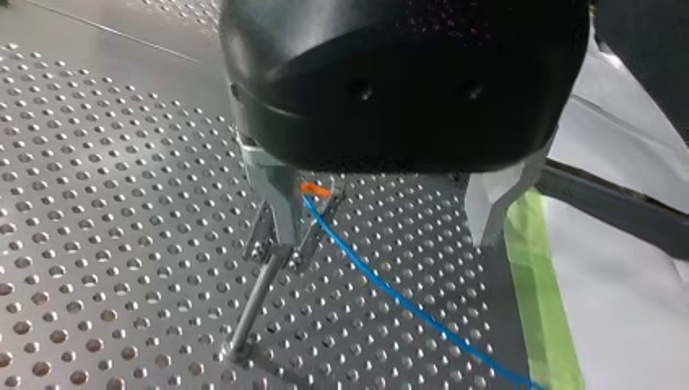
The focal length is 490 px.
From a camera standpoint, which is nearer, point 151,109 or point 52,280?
point 52,280

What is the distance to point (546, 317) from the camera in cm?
43.6

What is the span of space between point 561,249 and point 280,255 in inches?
14.19

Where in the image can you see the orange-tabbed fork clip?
[317,190]

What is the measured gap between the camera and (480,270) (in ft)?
1.454

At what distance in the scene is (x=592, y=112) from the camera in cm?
74.3

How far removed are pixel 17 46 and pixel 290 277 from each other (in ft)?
1.011

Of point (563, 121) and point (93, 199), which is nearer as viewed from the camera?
point (93, 199)

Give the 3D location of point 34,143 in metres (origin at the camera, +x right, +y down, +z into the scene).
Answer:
(-0.232, -0.049, 0.365)

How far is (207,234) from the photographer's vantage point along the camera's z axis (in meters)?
0.369

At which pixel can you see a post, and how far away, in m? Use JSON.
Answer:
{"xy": [251, 312], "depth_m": 0.280}

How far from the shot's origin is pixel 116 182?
0.369 meters

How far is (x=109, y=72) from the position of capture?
0.438m

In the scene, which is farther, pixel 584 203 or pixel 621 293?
pixel 584 203

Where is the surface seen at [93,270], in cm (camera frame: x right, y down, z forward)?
(-16.6, 3.9, 32.0)

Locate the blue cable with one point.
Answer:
[407, 306]

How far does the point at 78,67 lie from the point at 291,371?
0.320 metres

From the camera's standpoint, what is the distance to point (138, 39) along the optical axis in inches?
18.88

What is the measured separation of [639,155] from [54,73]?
2.383 ft

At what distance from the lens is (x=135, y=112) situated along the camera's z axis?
16.44 inches
